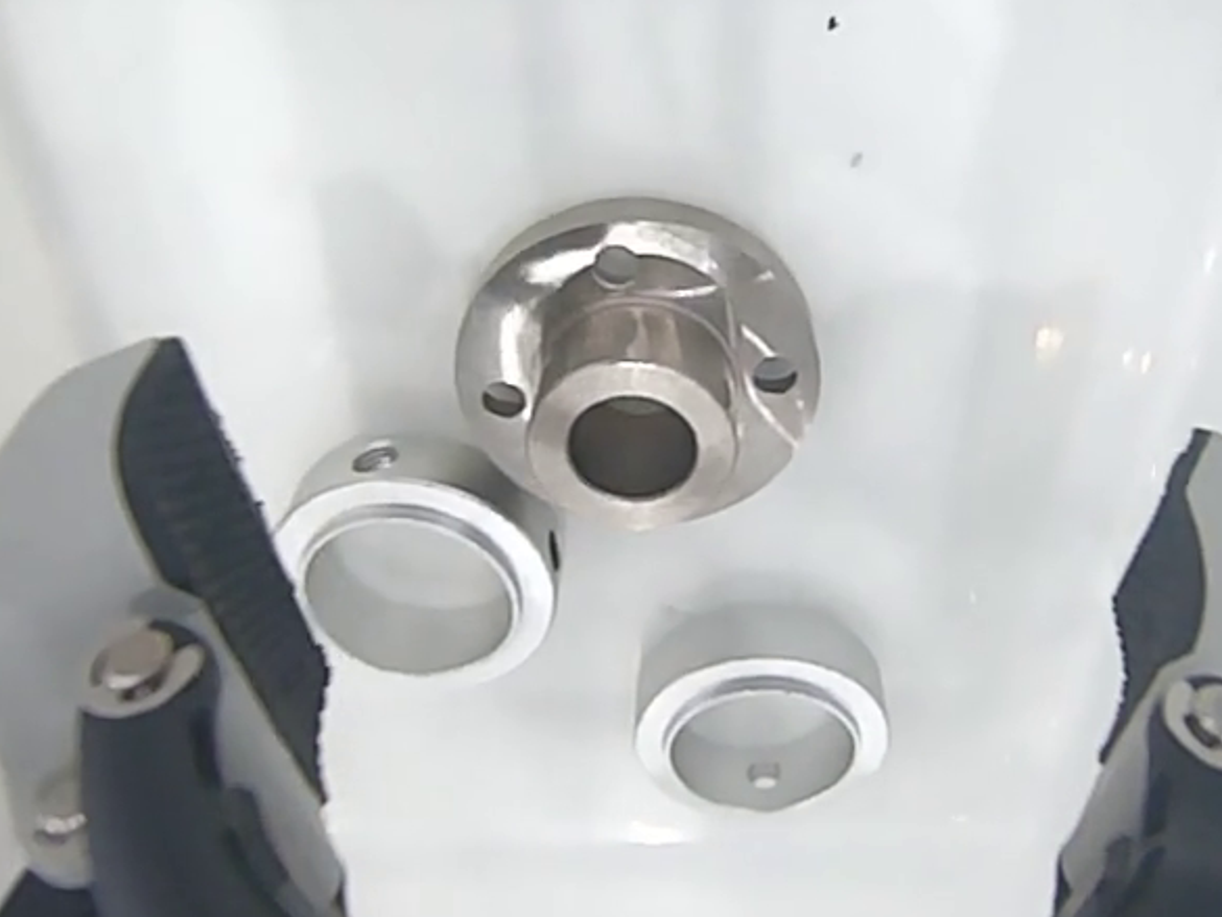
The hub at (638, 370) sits 13.3 cm from the camera.
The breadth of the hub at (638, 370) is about 5.5 cm.
